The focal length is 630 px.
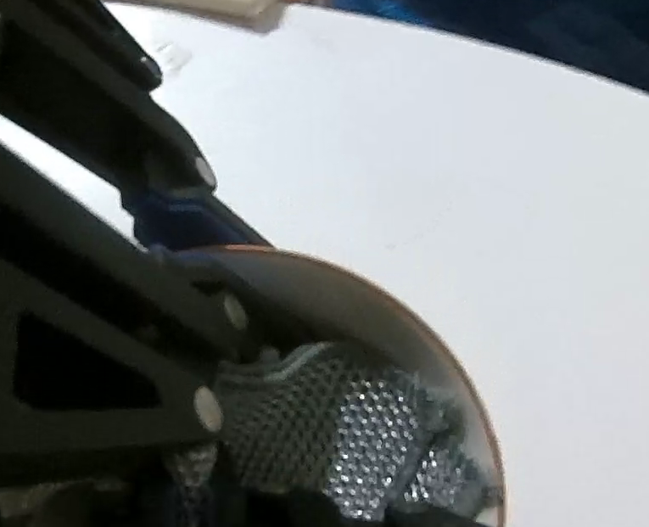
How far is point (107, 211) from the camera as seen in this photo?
20.4cm

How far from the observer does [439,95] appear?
238mm

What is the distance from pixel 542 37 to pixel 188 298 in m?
0.350

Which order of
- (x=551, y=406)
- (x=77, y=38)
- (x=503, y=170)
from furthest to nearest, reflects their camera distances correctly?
(x=503, y=170) → (x=551, y=406) → (x=77, y=38)

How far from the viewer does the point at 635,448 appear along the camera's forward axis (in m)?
0.195

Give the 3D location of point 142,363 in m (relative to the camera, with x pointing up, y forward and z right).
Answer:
(-0.012, 0.073, -0.021)

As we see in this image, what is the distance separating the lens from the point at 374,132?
22.8cm

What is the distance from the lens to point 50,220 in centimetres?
6.8

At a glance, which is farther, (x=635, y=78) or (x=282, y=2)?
(x=635, y=78)

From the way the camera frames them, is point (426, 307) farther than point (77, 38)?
Yes

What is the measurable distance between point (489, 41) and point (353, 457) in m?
0.334

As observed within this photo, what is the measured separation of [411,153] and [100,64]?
14.3cm

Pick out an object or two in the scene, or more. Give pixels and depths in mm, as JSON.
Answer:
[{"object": "scrubber", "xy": [326, 429], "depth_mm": 123}]

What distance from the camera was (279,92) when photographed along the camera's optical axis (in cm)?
23.0

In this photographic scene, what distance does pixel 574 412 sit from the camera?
0.197m

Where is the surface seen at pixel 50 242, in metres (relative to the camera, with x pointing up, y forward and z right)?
(0.003, 0.068, -0.031)

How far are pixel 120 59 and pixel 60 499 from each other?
8.4cm

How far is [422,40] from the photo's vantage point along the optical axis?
0.816ft
